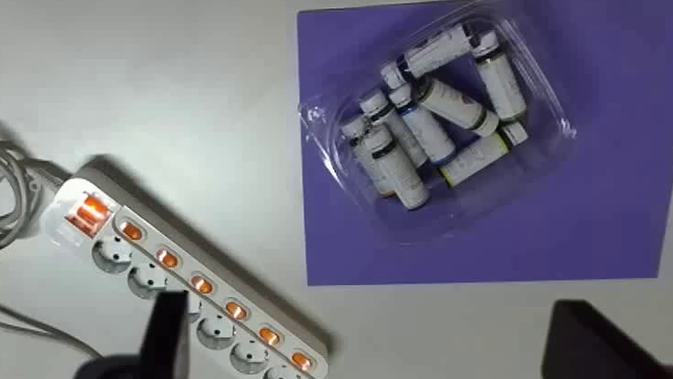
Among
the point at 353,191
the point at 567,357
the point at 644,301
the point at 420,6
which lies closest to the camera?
the point at 567,357

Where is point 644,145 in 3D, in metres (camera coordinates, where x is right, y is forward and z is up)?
(0.266, 0.633, 0.037)

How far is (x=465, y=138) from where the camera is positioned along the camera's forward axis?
61.3 centimetres

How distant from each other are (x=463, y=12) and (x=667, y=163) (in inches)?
9.04

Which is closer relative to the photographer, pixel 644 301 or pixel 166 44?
pixel 166 44

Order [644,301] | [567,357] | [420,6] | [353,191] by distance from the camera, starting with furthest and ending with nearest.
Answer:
[644,301] → [353,191] → [420,6] → [567,357]

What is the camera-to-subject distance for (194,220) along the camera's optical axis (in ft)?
2.10

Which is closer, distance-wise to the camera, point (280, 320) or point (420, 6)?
point (420, 6)

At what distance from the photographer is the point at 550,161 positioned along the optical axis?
0.63m

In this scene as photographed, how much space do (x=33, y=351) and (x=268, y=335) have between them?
26.3 cm

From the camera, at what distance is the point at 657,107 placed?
62.3cm

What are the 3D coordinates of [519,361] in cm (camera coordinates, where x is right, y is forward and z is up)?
(18.4, 69.8, -17.5)

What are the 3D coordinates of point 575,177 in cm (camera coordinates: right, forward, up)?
(21.1, 63.8, 0.9)

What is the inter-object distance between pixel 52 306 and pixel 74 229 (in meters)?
0.12

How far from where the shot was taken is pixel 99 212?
23.41 inches

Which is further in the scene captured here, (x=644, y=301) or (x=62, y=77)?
(x=644, y=301)

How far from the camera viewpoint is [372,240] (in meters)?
0.65

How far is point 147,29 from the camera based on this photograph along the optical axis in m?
0.58

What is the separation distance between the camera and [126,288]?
62.2 centimetres

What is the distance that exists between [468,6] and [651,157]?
0.21 m

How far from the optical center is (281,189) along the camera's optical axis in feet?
2.08

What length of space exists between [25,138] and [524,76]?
1.489ft

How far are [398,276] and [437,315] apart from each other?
2.33 inches
